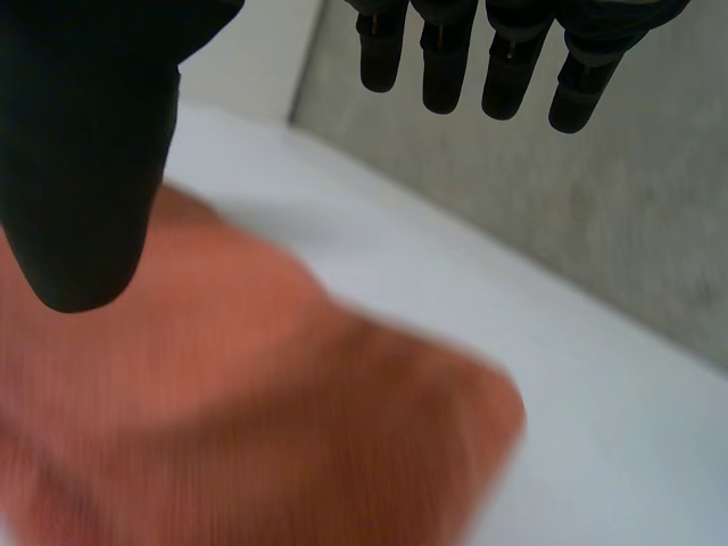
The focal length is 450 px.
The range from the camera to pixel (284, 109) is 91 centimetres.
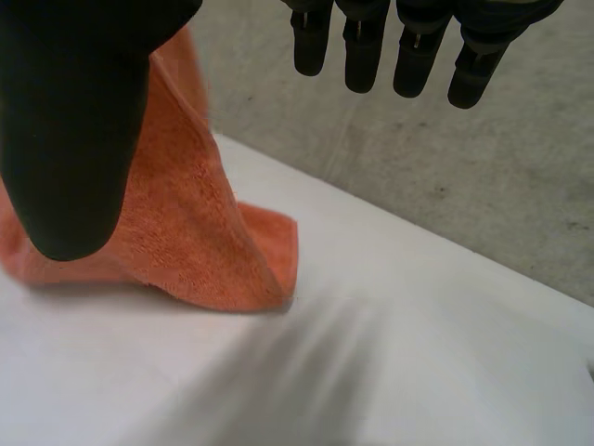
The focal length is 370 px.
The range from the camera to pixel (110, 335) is 24 centimetres.
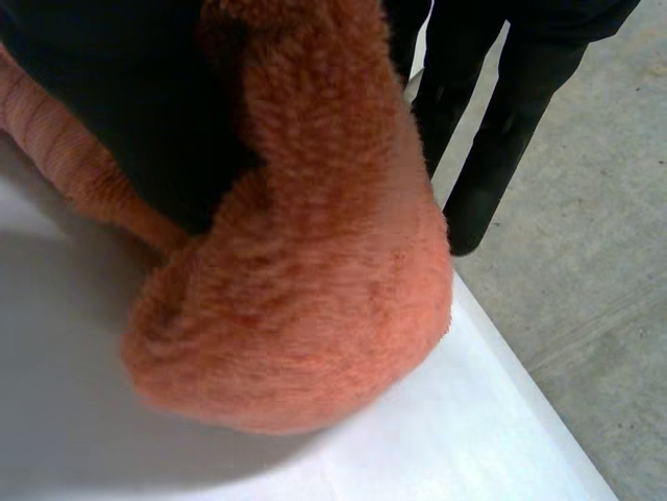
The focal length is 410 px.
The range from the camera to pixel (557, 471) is 35 centimetres.
